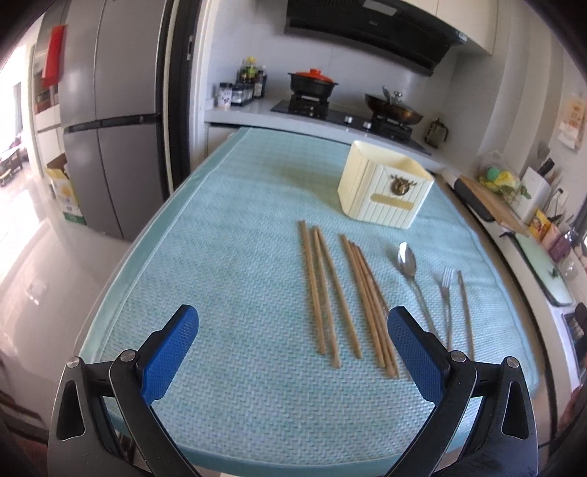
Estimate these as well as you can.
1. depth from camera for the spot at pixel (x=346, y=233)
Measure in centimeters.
Estimated at 39.5 centimeters.
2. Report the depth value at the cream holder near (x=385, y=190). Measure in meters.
0.378 meters.
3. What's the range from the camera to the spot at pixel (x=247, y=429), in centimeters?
I'd say 15.2 centimeters.
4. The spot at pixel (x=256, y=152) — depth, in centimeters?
That's 59.7 centimeters.
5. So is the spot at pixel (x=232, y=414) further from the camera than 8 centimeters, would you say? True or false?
true
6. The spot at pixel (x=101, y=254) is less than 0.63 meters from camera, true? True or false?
false
